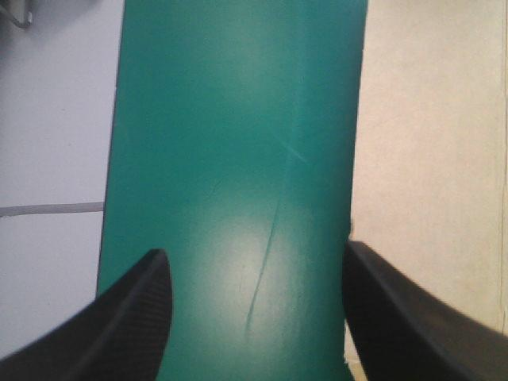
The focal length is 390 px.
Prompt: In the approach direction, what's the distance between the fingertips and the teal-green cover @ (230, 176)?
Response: 22.4 centimeters.

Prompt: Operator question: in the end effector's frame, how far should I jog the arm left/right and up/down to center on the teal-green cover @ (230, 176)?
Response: Left by 1.8 centimeters, down by 5.6 centimeters.

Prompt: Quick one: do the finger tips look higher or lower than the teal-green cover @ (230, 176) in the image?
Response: Lower.

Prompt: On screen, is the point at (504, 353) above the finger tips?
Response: No.

